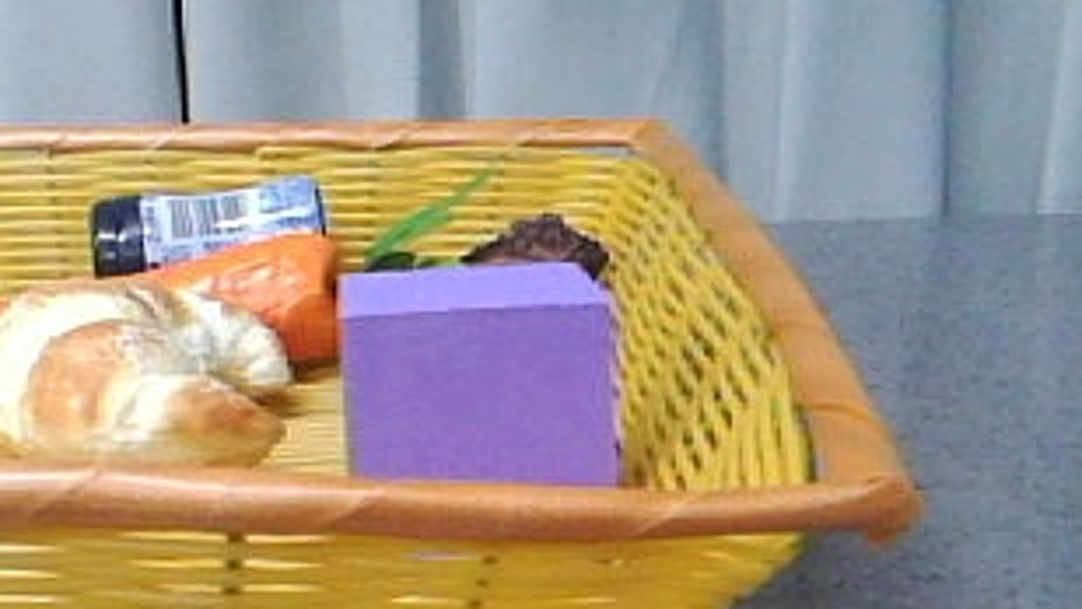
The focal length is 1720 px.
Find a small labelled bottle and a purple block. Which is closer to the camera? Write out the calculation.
Small labelled bottle: pixel (148, 229), depth ~ 56.9 cm
Purple block: pixel (481, 369), depth ~ 37.1 cm
Comparison: 37.1 < 56.9
Closer to the camera: purple block
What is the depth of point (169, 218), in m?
0.57
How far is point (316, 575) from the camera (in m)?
0.27
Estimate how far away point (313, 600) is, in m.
0.28
